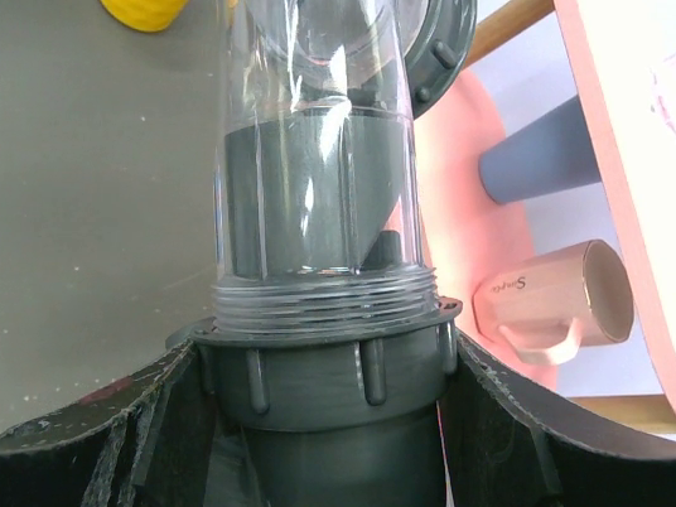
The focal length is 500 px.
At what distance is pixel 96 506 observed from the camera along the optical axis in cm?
6.7

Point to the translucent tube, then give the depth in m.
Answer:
(317, 124), 0.103 m

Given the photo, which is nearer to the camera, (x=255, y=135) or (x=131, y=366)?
(x=255, y=135)

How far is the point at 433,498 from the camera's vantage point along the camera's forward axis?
108mm

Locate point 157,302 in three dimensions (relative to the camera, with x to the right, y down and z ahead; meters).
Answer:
(-0.171, 0.046, 0.467)

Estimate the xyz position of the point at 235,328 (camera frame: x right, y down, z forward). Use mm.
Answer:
(-21, 16, 103)

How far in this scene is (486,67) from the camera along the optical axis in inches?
28.30

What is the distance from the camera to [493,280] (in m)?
0.440

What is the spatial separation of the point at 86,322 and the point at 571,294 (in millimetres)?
396

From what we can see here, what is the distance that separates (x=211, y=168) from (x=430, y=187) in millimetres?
240

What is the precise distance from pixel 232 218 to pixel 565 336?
0.325 meters

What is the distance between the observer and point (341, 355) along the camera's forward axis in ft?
0.318

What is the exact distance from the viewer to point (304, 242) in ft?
0.332

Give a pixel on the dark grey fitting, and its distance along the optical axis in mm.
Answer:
(319, 464), 99 mm

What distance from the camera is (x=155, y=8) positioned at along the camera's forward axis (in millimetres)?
491

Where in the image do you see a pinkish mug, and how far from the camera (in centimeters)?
(559, 300), 37.1 centimeters

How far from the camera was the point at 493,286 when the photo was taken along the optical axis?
43.3 cm

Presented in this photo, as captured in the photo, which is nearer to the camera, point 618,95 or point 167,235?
point 618,95

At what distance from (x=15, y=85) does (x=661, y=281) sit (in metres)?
0.530

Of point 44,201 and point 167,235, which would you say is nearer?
point 44,201
